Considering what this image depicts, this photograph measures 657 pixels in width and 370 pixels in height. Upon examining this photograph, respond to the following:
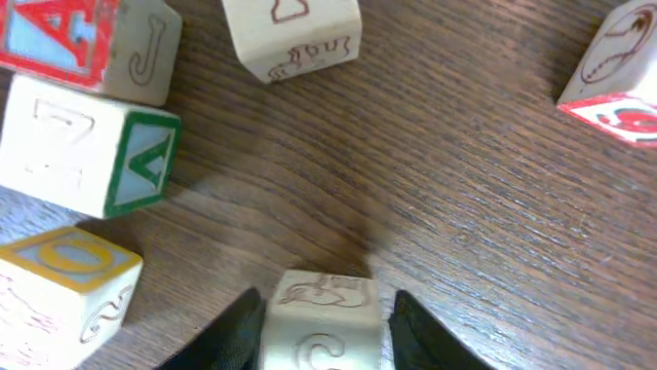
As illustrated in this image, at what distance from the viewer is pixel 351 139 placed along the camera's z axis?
0.110 meters

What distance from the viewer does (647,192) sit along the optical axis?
0.108 m

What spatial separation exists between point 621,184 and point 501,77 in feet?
0.174

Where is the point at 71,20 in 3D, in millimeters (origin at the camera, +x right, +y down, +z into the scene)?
(-61, -39, 79)

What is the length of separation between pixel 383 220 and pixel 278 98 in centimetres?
5.4

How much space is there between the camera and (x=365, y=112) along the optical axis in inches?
4.29

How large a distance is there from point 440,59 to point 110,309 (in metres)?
0.133

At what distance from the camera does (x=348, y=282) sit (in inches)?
4.03

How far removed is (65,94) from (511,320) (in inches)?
5.90

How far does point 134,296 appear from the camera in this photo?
120mm

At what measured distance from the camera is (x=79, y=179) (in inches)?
3.33

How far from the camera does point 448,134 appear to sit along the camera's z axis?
0.356 feet

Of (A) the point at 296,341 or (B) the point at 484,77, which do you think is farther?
(B) the point at 484,77

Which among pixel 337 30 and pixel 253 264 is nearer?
pixel 337 30

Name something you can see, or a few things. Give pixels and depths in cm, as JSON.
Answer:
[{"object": "plain tan block", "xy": [323, 308], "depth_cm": 8.6}, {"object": "green-printed block", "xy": [92, 144], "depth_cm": 8.3}, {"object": "red-faced block", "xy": [616, 82], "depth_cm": 8.2}]

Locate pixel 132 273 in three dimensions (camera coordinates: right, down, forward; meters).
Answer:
(-0.065, 0.031, 0.112)

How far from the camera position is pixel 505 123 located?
107mm
